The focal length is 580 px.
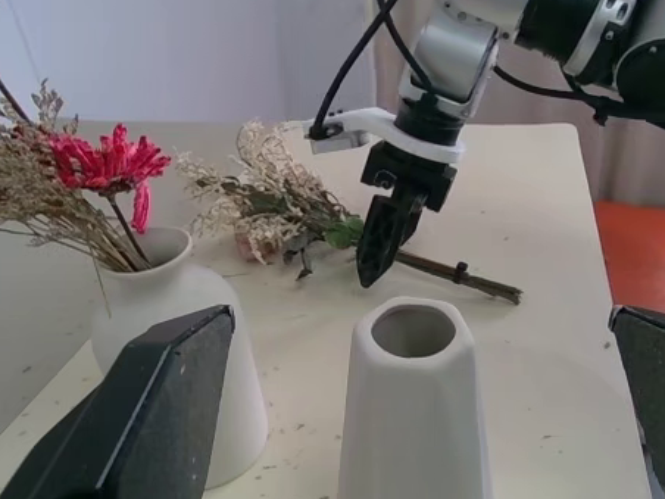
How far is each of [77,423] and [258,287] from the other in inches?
16.95

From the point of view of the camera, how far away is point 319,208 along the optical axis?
1.675 feet

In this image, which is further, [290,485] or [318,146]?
[318,146]

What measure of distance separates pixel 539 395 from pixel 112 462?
34.2 centimetres

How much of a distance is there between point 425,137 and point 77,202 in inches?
10.35

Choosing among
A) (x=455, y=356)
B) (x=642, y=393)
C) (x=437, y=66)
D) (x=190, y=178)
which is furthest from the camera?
(x=190, y=178)

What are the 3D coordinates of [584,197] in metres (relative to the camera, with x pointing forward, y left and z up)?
(0.575, -0.256, 0.052)

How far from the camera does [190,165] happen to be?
0.543 metres

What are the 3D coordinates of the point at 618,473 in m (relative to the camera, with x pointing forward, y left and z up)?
(0.302, -0.158, -0.123)

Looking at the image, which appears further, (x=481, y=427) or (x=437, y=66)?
(x=437, y=66)

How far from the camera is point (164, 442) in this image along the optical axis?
7.1 centimetres

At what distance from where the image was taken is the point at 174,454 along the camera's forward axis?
0.075 m

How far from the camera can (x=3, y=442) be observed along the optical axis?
0.373 m

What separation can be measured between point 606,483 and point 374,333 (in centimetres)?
18.5

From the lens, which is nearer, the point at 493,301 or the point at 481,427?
the point at 481,427

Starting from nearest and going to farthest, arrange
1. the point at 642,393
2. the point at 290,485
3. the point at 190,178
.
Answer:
the point at 642,393, the point at 290,485, the point at 190,178

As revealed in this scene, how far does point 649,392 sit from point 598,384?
11.97 inches

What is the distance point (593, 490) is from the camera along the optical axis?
294mm

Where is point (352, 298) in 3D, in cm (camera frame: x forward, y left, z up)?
(47.0, -1.7, -4.0)

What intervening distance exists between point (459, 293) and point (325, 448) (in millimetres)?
180

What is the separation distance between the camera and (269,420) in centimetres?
36.8

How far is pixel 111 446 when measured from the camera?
62mm

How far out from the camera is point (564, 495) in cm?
29.5
